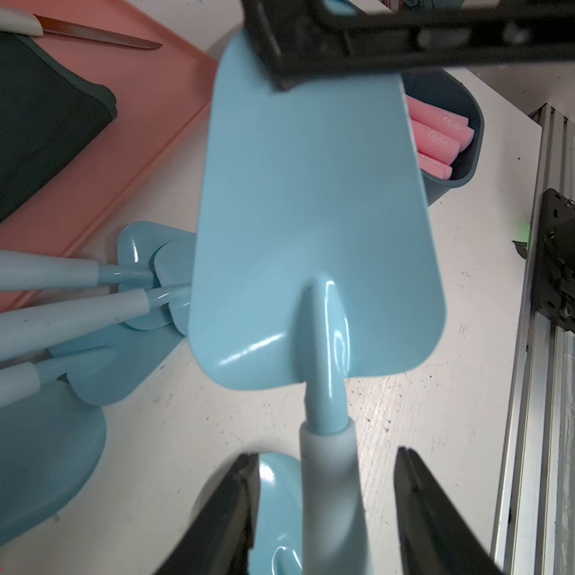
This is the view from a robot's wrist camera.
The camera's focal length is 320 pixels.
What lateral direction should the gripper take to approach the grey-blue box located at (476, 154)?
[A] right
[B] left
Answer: A
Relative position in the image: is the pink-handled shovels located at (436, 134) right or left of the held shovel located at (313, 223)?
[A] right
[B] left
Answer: A
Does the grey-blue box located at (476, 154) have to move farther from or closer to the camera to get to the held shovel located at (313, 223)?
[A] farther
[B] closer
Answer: B
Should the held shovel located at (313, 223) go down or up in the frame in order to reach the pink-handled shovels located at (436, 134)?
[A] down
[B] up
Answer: B
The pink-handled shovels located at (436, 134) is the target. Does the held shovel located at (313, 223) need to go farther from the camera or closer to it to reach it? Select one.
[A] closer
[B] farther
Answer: B
